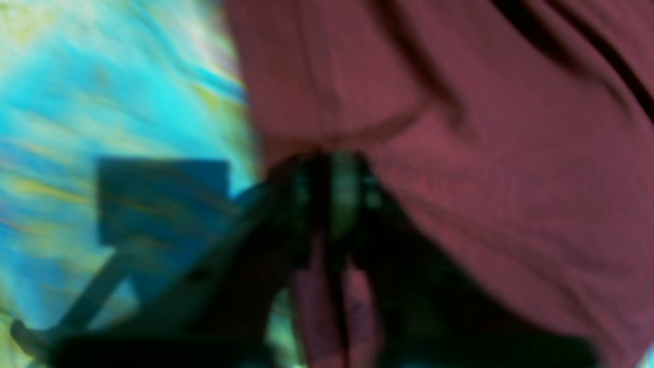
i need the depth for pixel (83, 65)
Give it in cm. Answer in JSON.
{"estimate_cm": 9.1}
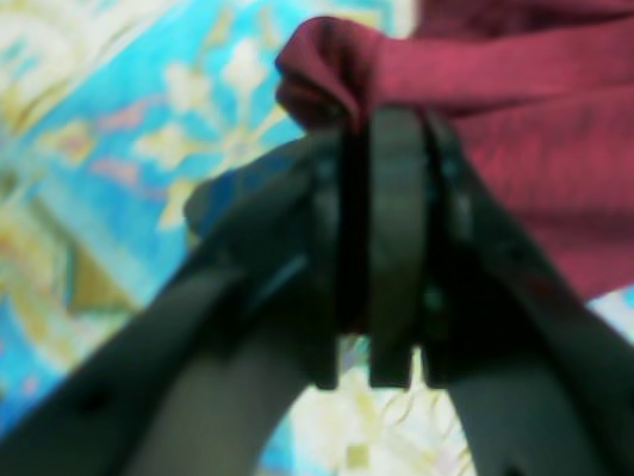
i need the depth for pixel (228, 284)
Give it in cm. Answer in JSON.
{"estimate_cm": 8.1}
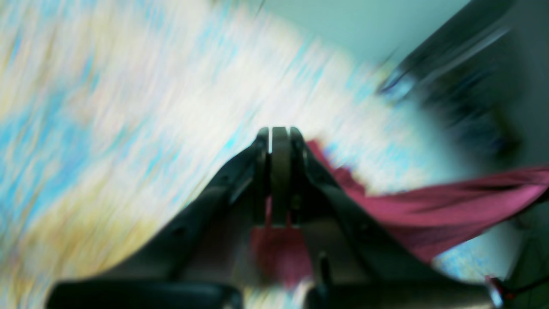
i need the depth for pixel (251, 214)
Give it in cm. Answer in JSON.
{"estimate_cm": 10.2}
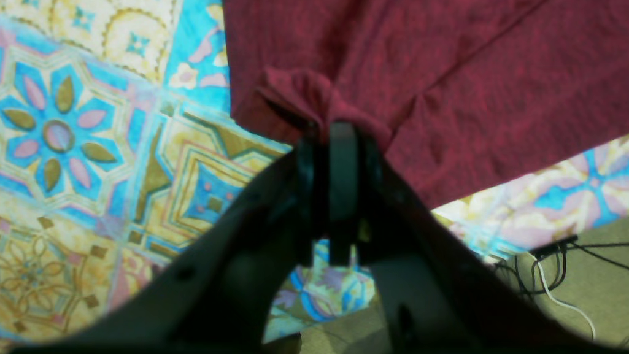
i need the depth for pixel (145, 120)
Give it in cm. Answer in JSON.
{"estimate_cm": 18.1}
